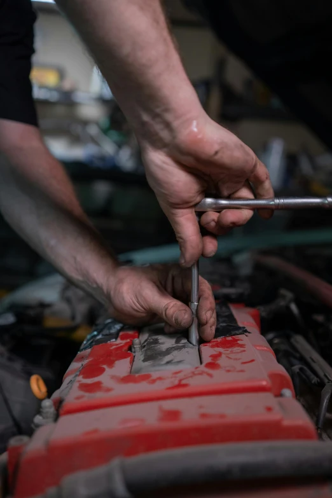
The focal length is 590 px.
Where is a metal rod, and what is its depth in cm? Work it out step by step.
Position in the image: (194, 304)
Opposite edges: (193, 345), (196, 261)
Apparent size = √((196 - 193)² + (345 - 261)²) = 84 px
Real size ≈ 10.5 cm
Distance = focal length · real size / apparent size = 590 · 10.5 / 84 = 73.8 cm
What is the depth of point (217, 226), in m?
0.749
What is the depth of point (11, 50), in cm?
95.9
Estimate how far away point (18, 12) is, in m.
0.952
